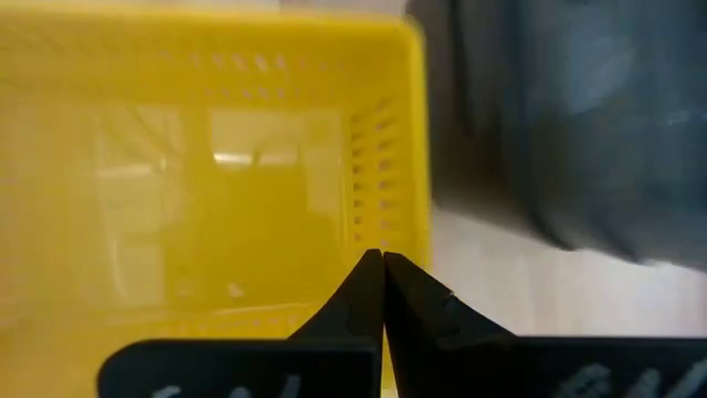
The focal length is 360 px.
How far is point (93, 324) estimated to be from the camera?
0.15 metres

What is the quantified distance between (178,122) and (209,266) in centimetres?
6.7

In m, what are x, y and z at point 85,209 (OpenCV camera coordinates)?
(-0.113, 0.004, 0.152)

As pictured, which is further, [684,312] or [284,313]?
[684,312]

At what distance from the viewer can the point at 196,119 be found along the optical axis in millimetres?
161

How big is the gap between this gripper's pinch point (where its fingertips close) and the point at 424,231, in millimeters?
22

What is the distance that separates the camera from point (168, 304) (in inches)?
6.30

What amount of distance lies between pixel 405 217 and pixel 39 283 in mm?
153

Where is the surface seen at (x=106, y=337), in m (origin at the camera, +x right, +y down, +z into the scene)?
(-0.105, 0.059, 0.152)

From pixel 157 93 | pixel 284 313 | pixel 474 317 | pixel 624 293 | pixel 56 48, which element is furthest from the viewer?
pixel 624 293

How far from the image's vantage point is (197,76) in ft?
0.46

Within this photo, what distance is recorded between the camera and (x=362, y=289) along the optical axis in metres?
0.08

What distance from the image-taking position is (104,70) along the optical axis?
13.0 cm

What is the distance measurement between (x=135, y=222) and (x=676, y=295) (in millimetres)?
307

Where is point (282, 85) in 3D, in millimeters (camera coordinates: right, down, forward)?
(-29, -48, 151)

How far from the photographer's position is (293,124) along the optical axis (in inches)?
6.74

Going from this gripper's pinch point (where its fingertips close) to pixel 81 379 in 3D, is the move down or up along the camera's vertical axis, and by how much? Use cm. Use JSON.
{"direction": "down", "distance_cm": 5.6}

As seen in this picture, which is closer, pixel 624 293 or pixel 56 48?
pixel 56 48

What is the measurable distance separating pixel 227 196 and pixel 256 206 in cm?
1.4

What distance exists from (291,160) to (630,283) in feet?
0.69

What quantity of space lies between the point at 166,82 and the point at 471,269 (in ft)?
0.55

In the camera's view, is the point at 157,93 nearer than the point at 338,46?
No

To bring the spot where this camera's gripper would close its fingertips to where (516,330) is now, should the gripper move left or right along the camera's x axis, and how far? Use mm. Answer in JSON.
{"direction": "right", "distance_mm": 80}

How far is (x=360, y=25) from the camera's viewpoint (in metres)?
0.12

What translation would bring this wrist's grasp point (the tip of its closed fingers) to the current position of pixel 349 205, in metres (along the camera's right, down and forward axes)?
(-0.011, -0.016, 0.068)

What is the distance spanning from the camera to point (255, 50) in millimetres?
124

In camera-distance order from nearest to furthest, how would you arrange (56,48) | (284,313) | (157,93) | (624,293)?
(56,48)
(157,93)
(284,313)
(624,293)
